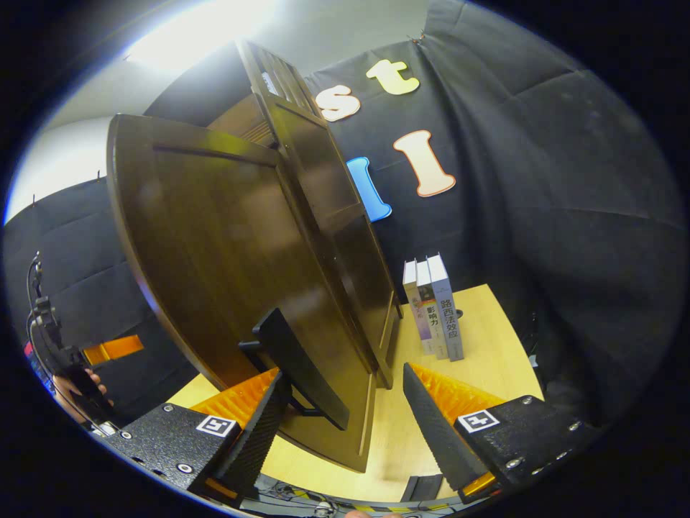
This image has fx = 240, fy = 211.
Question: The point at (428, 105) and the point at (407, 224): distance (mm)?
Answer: Looks like 603 mm.

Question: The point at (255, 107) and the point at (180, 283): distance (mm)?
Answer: Looks like 368 mm.

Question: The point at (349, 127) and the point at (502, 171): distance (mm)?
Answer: Looks like 634 mm.

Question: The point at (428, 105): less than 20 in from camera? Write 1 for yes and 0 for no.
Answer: 0

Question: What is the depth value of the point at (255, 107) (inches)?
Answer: The point at (255, 107) sits about 11.6 in away.

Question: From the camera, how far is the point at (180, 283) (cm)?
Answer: 11.2 cm.

